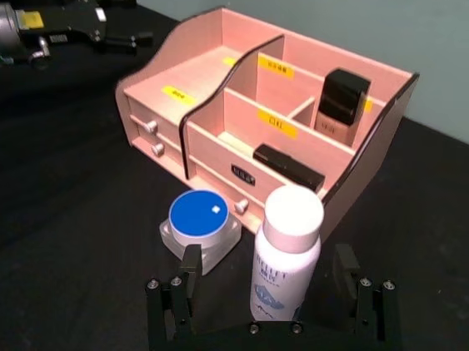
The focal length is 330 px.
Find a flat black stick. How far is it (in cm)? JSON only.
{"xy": [287, 166], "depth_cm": 33.2}
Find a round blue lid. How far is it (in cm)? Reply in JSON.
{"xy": [199, 219], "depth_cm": 29.0}
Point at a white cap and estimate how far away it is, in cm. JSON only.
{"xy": [294, 211], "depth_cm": 19.6}
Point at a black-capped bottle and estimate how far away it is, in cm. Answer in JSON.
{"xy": [342, 101], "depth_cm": 30.5}
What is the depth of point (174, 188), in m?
0.385
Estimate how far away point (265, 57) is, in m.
0.377
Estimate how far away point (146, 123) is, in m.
0.397
